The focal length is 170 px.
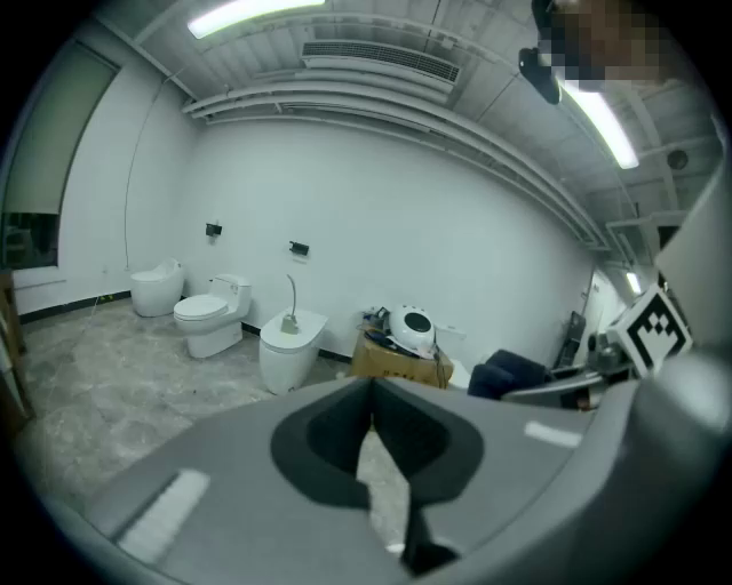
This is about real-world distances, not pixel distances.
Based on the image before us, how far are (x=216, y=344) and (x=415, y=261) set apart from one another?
6.780 ft

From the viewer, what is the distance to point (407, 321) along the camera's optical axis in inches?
44.24

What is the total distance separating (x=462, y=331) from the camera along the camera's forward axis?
5.925 feet

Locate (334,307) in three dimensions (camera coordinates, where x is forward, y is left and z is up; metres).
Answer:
(1.758, 0.381, -0.162)

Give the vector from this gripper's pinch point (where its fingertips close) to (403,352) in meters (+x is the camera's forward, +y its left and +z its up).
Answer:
(0.901, -0.187, -0.315)

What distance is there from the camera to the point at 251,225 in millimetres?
1599

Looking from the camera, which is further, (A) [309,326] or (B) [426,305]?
(B) [426,305]

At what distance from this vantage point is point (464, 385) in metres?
1.266

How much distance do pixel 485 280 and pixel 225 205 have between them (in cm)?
314.0

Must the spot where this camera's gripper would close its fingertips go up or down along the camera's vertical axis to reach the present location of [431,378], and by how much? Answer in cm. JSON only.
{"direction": "down", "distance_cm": 49.4}

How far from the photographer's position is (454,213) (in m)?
1.641

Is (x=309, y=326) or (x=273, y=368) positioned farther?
(x=309, y=326)

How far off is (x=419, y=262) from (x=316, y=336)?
120.1 centimetres

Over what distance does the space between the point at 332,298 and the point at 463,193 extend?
1836 millimetres

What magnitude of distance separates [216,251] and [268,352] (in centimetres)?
157.4

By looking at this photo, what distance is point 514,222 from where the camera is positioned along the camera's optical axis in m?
1.665

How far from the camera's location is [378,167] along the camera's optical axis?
1557 millimetres

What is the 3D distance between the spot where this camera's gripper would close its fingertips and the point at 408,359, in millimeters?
954

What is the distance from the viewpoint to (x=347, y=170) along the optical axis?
5.091ft

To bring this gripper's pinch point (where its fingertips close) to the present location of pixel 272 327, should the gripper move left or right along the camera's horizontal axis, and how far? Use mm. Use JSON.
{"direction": "left", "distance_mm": 741}

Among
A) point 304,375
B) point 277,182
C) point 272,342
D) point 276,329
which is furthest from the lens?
point 277,182

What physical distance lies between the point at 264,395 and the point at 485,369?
1.466m

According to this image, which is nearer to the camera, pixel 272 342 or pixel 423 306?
pixel 272 342

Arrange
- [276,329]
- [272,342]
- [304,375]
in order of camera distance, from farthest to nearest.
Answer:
1. [304,375]
2. [276,329]
3. [272,342]

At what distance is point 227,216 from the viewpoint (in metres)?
1.567

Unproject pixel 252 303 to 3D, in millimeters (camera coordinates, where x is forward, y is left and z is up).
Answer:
(1729, 1351, -125)

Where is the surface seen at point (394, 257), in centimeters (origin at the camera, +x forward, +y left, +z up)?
(169.1, -22.7, 34.8)
